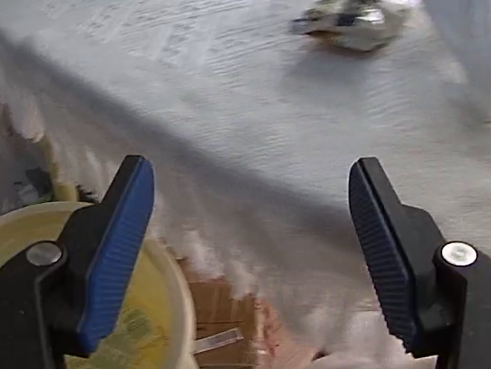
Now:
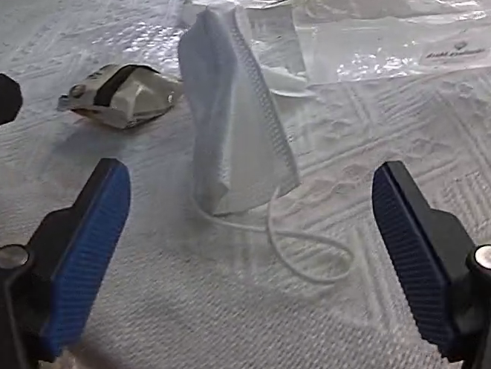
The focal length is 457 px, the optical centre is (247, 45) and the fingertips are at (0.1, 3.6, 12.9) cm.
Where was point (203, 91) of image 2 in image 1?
[453, 14]
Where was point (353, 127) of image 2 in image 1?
out of view
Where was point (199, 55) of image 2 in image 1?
out of view
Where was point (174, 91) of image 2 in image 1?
[396, 20]
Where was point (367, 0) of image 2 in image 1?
out of view
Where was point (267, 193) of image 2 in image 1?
out of view
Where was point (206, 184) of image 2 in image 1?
out of view
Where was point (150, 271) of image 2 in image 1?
[456, 171]
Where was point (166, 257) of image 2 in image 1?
[465, 158]
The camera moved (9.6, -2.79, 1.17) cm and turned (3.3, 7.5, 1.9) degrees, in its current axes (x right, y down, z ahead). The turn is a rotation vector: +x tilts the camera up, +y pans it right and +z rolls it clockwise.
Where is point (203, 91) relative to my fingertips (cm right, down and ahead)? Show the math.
Same point in image 1: (453, 14)
Lens distortion: too large to triangulate
Estimated depth ≈ 21.4 cm
Right of the camera = (x − centre x) × depth ÷ focal length = (203 − 247) × 21.4 ÷ 457 = -2.1 cm
Down from the camera = (y − centre y) × depth ÷ focal length = (91 − 45) × 21.4 ÷ 457 = 2.2 cm
Offset = (right, down, depth) − fingertips = (-2.1, 2.2, 21.4) − (0.1, 3.6, 12.9) = (-2.2, -1.4, 8.5) cm
Between the fingers? no
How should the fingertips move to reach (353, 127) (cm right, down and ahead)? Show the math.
Same point in image 1: out of view, so can't triangulate
Estimated depth ≈ 21.5 cm
Right of the camera ≈ 5.1 cm
Down from the camera ≈ 4.0 cm
Offset = (right, down, depth) − fingertips = (5.1, 4.0, 21.5) − (0.1, 3.6, 12.9) = (5.0, 0.4, 8.6) cm
Between the fingers? no
